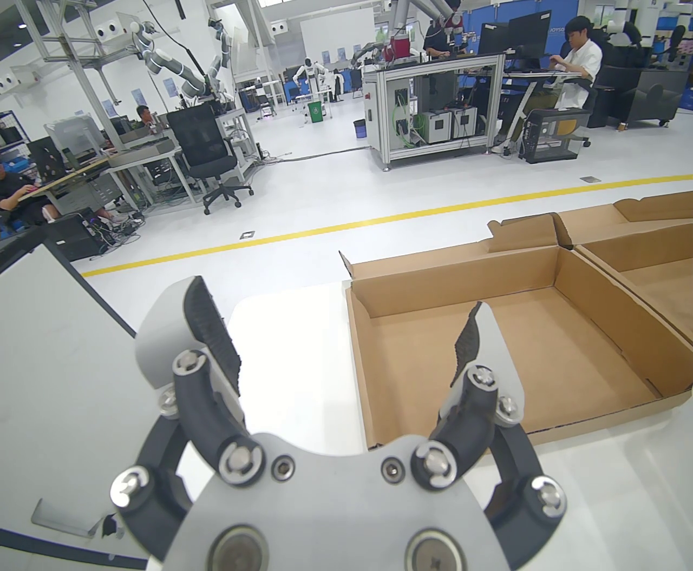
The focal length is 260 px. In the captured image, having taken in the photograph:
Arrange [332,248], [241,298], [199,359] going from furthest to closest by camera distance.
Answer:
[332,248], [241,298], [199,359]

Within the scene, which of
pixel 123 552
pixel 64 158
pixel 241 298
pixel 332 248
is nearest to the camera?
pixel 123 552

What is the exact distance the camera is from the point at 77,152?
126.19 inches

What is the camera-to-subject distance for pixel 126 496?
57 millimetres

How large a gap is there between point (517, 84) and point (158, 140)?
4.28 m

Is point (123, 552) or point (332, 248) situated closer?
point (123, 552)

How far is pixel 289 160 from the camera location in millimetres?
3880

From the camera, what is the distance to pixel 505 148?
273.9cm

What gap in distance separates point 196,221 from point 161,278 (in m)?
1.00

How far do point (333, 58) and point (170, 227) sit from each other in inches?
198.28

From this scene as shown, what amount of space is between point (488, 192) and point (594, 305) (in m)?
2.24

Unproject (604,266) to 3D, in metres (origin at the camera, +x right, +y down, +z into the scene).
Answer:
(0.340, -0.029, 0.308)

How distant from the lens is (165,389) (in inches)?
3.01

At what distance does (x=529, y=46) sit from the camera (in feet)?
7.19

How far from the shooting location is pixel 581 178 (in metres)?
2.12

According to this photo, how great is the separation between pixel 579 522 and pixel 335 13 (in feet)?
23.20

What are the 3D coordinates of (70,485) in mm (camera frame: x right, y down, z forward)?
(-385, 283, 328)

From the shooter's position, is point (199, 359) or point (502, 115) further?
point (502, 115)

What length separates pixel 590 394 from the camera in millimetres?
259

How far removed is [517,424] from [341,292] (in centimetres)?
39.9

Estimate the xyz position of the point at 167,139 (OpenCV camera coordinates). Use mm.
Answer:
(-2128, -1874, 3112)

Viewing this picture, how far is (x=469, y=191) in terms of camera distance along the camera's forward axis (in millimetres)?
2234
